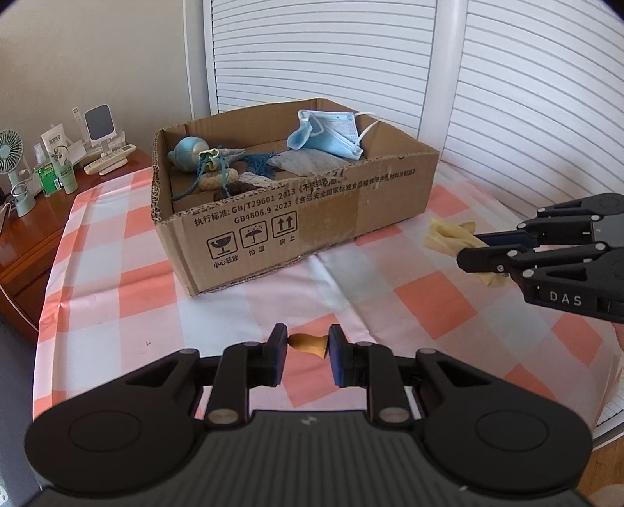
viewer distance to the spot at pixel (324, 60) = 0.53 m
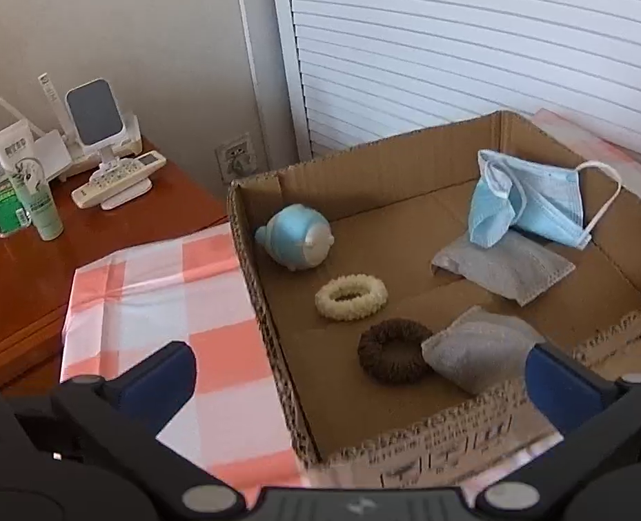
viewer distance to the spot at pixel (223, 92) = 0.97 m
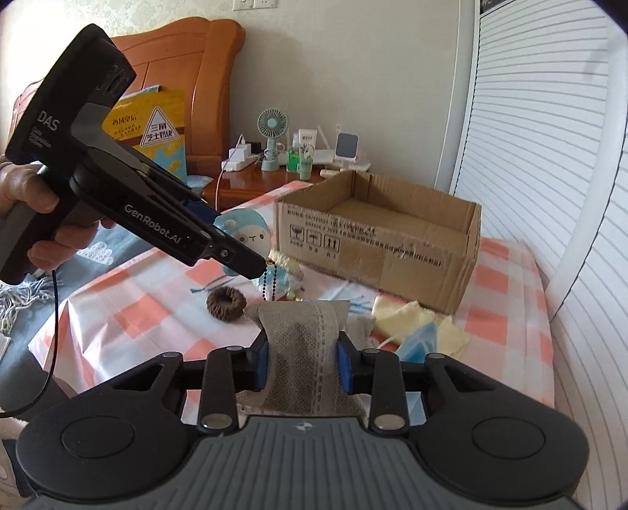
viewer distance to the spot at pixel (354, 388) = 0.09 m
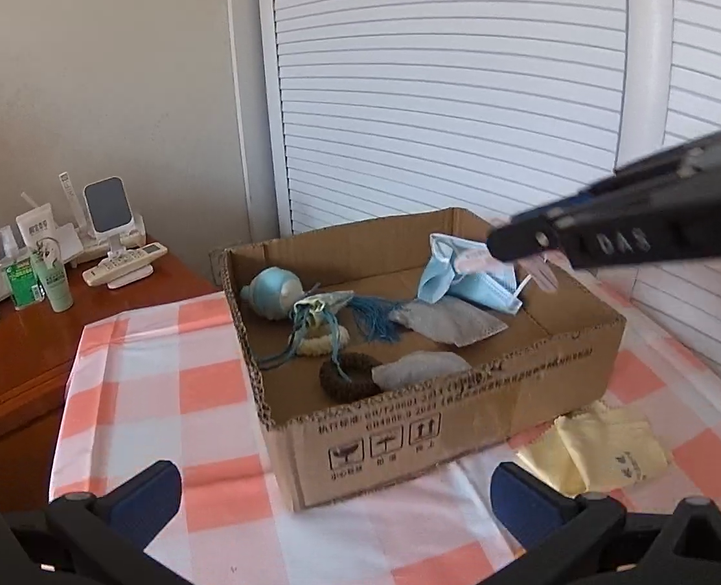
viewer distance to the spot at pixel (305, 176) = 1.00 m
